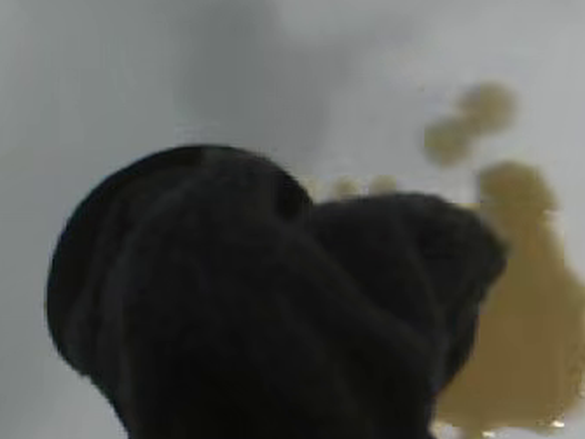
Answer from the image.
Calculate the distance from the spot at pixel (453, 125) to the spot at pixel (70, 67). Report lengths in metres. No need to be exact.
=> 0.10 metres
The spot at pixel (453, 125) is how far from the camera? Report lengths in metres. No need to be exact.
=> 0.22 metres
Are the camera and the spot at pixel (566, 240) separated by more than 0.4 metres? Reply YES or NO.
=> NO
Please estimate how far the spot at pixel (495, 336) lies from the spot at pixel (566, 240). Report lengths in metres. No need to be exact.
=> 0.03 metres
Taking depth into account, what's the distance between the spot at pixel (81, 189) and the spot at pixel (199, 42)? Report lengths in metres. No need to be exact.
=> 0.05 metres
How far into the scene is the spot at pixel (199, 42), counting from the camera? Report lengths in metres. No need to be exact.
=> 0.23 metres
